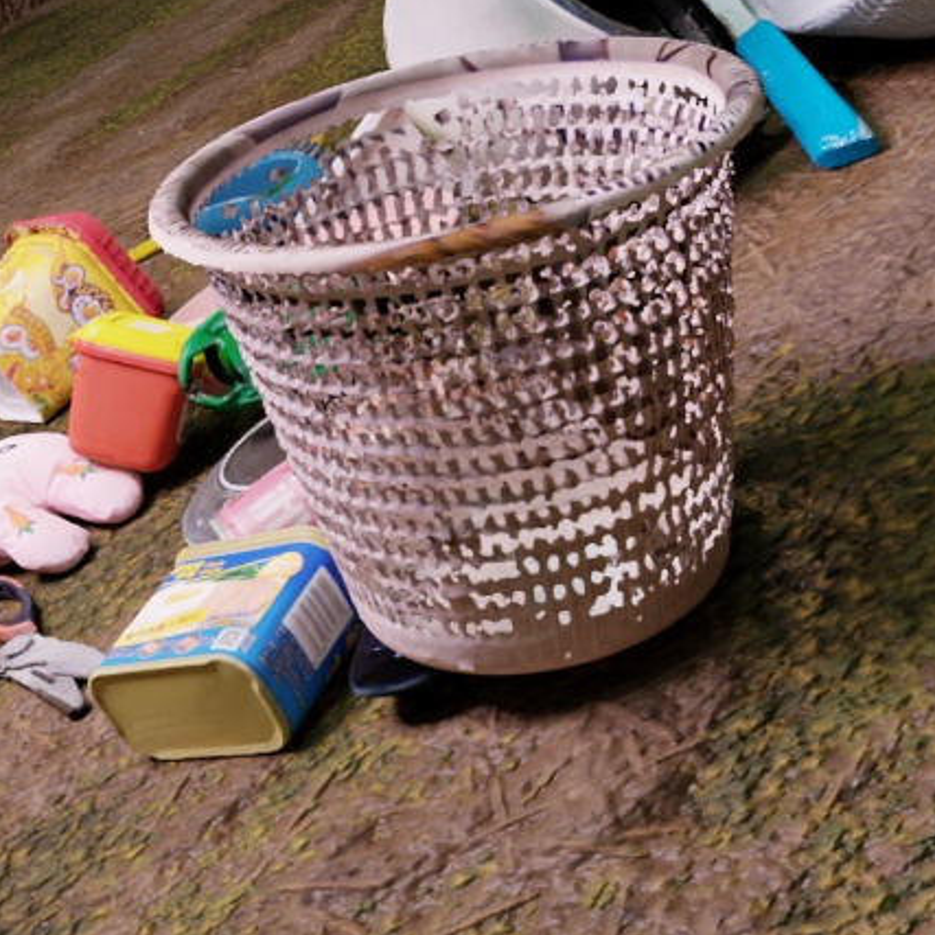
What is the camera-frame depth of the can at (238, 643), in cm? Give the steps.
Edges: (109, 650), (347, 650)
Real size parallel to the image plane: about 10.2 cm
Apparent size = 347 - 109 = 238 px
Focal length: about 2010 px
Depth = focal length * real size / apparent size = 2010 * 10.2 / 238 = 86.1 cm
